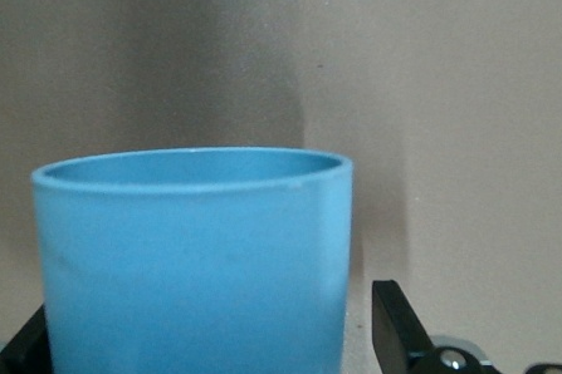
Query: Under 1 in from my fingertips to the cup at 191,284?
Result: Nope
